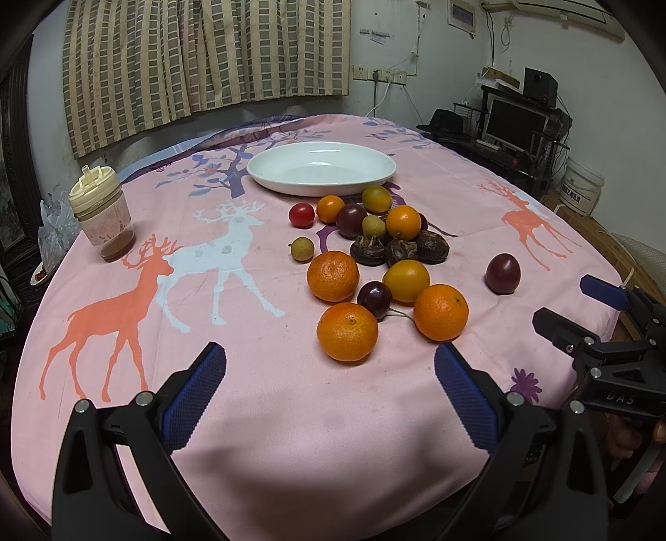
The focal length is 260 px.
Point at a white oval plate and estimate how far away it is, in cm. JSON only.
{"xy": [315, 167], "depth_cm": 45.2}
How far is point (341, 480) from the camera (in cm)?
11.0
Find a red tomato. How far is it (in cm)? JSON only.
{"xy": [301, 214], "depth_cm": 29.7}
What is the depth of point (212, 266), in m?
0.254
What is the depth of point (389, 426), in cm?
13.3
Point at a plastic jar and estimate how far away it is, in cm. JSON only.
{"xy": [114, 237], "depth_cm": 25.2}
